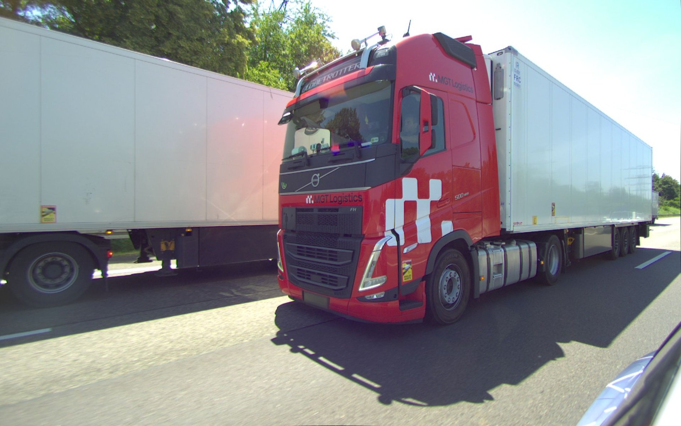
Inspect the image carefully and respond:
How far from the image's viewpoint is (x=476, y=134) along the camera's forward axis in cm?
510

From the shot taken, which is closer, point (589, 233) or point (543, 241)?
point (543, 241)

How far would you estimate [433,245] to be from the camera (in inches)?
170

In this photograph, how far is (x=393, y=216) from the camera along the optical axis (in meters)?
4.25

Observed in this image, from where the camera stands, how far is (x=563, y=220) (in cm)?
718

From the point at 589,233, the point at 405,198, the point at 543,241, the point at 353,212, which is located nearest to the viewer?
the point at 405,198

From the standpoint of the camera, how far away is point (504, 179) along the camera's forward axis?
18.4ft

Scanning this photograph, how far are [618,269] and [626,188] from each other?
3.68 m

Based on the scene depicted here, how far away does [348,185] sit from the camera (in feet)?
15.9

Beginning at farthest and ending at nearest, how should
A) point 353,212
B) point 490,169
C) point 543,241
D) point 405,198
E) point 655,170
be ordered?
point 655,170, point 543,241, point 490,169, point 353,212, point 405,198

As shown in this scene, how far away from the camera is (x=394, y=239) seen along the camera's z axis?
4.24 meters

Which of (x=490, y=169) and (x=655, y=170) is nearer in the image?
(x=490, y=169)

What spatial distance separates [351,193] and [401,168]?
0.85 meters

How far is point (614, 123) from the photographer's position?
983 centimetres

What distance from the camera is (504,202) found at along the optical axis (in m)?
5.57

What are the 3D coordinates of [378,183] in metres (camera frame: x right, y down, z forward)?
(0.53, -0.31, 4.40)

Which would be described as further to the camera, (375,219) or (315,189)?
(315,189)

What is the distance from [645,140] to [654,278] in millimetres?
8072

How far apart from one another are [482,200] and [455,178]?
2.64 ft

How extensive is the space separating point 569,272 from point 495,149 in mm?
4572

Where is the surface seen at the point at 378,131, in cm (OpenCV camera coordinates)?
(77, -132, 629)

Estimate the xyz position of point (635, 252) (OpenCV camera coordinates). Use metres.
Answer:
(10.05, 1.42, 11.81)

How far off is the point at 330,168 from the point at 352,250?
4.07ft
